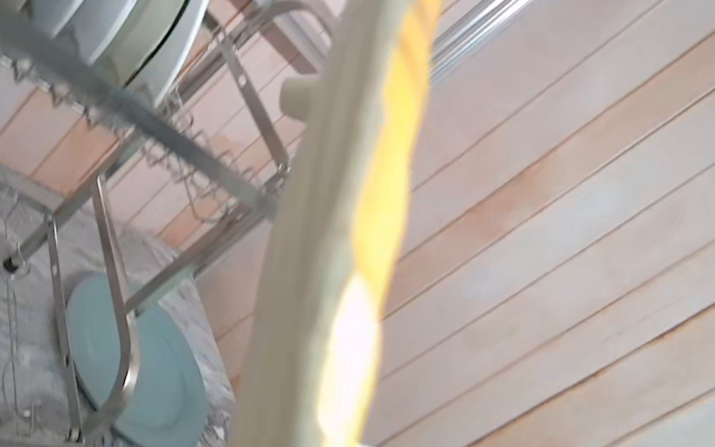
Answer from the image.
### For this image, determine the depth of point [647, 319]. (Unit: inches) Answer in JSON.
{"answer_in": 29.7}

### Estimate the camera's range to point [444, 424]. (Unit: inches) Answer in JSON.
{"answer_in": 31.4}

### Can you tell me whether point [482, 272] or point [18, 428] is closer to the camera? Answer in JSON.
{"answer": "point [18, 428]"}

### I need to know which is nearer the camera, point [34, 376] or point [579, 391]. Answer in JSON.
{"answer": "point [34, 376]"}

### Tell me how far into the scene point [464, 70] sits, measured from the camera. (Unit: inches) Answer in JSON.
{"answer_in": 36.9}

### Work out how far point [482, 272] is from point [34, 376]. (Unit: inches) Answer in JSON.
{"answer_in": 22.6}

